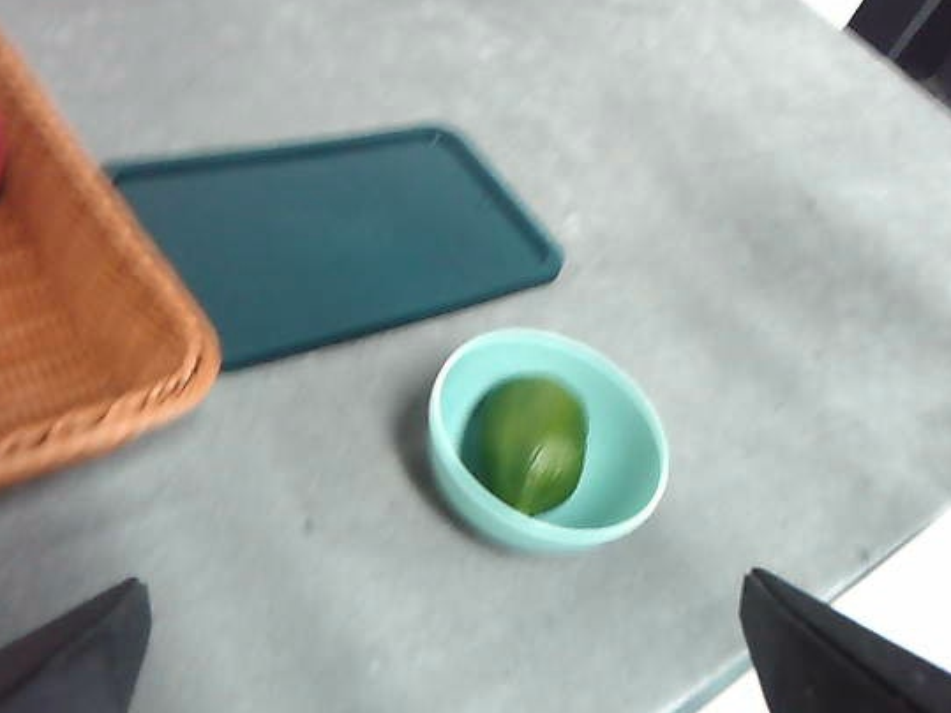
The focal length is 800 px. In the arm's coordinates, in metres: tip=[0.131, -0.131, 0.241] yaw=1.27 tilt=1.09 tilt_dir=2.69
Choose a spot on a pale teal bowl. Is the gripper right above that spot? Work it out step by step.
Pale teal bowl: pixel (621, 482)
Where the gripper would land: below the picture
Offset right in the picture ≈ 0.145 m
Offset up in the picture ≈ 0.179 m
Picture right, in the arm's axes = (cos(yaw), sin(yaw)) = (cos(1.27), sin(1.27)) = (0.296, 0.955)
Picture up, in the arm's axes = (-sin(yaw), cos(yaw)) = (-0.955, 0.296)
Move = offset right * picture right + offset up * picture up = 0.145 * (0.296, 0.955) + 0.179 * (-0.955, 0.296) = (-0.128, 0.191) m
New position = tip + move = (0.131, -0.131) + (-0.128, 0.191) = (0.003, 0.060) m
Length of the move = sqrt((-0.128)^2 + 0.191^2) = 0.230 m
Lined up (within 0.02 m)? 0.230 >= 0.02, so no
